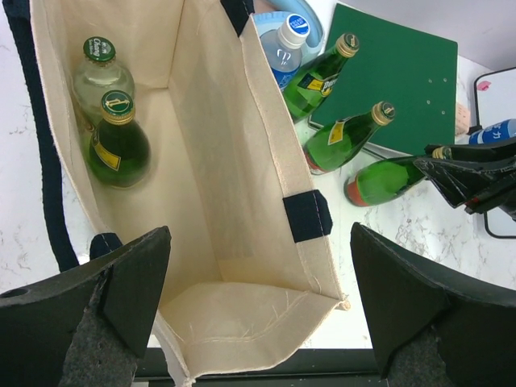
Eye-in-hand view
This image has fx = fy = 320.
Input: For the green bottle at (310, 86) and the green-capped bottle at (118, 145), which is closer to the gripper's fingertips?
Output: The green-capped bottle
Input: In terms of horizontal position, does the gold cap at (348, 44) sit left of the gripper? (Y/N)
Output: N
Input: Does the canvas bag at (221, 131) fall outside a 90 mm radius around the gripper's fingertips? (Y/N)
Output: Y
Input: Given the canvas bag at (221, 131), is the gold cap at (348, 44) down or up from it in the picture?
Output: Up
